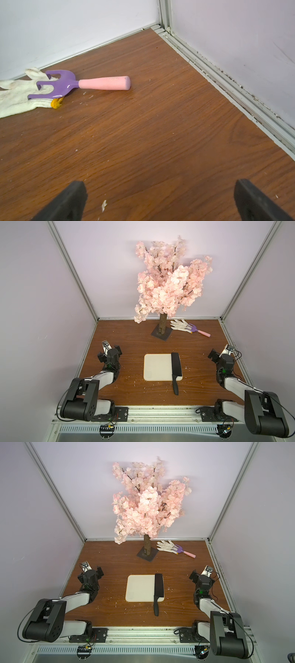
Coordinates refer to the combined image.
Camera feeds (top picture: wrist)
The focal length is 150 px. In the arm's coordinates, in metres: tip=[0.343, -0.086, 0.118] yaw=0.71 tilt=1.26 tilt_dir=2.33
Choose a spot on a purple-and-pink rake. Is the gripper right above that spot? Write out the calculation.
Purple-and-pink rake: pixel (81, 84)
Spot straight below the gripper: (168, 220)
Gap right in the image ≈ -0.171 m
Gap up in the image ≈ 0.220 m
Image right, in the arm's axes = (cos(yaw), sin(yaw)) = (cos(0.71), sin(0.71)) = (0.758, 0.652)
Image up, in the arm's axes = (-sin(yaw), cos(yaw)) = (-0.652, 0.758)
Move = gap right × image right + gap up × image up = -0.171 × (0.758, 0.652) + 0.220 × (-0.652, 0.758) = (-0.273, 0.055) m
Target = tip + move = (0.343, -0.086) + (-0.273, 0.055) = (0.070, -0.031) m
Distance to move = √((-0.273)² + 0.055²) = 0.278 m
Lined up (within 0.02 m)? 0.278 ≥ 0.02, so no
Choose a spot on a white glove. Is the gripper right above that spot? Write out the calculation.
White glove: pixel (8, 99)
Spot straight below the gripper: (168, 220)
Gap right in the image ≈ -0.348 m
Gap up in the image ≈ 0.208 m
Image right, in the arm's axes = (cos(yaw), sin(yaw)) = (cos(0.71), sin(0.71)) = (0.758, 0.652)
Image up, in the arm's axes = (-sin(yaw), cos(yaw)) = (-0.652, 0.758)
Move = gap right × image right + gap up × image up = -0.348 × (0.758, 0.652) + 0.208 × (-0.652, 0.758) = (-0.399, -0.069) m
Target = tip + move = (0.343, -0.086) + (-0.399, -0.069) = (-0.056, -0.155) m
Distance to move = √((-0.399)² + (-0.069)²) = 0.405 m
Lined up (within 0.02 m)? 0.405 ≥ 0.02, so no
